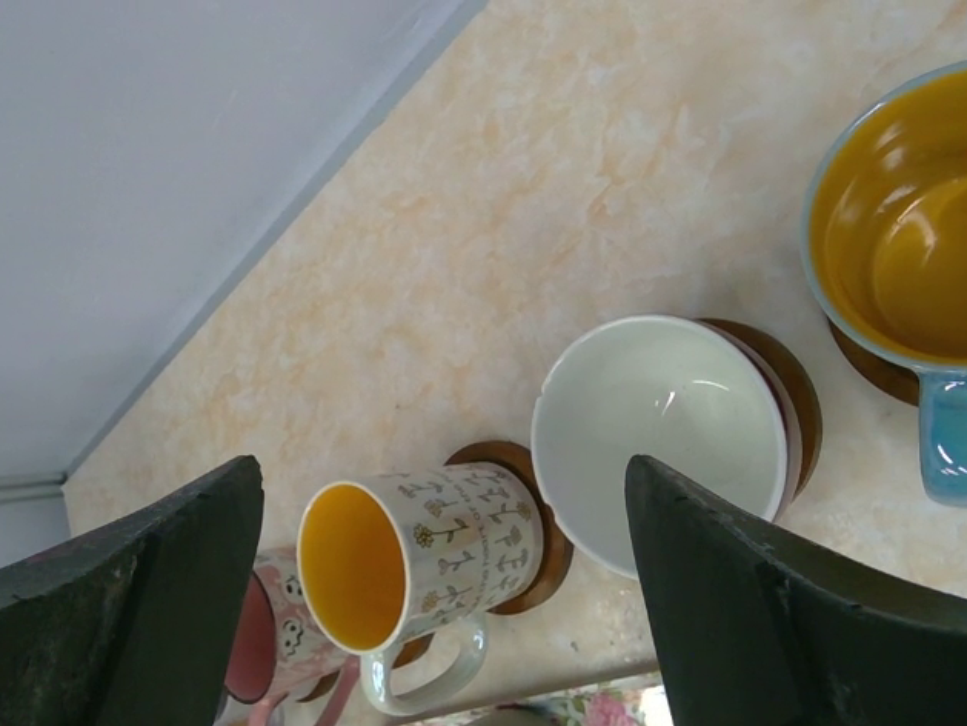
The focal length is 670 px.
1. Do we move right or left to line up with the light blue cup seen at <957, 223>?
right
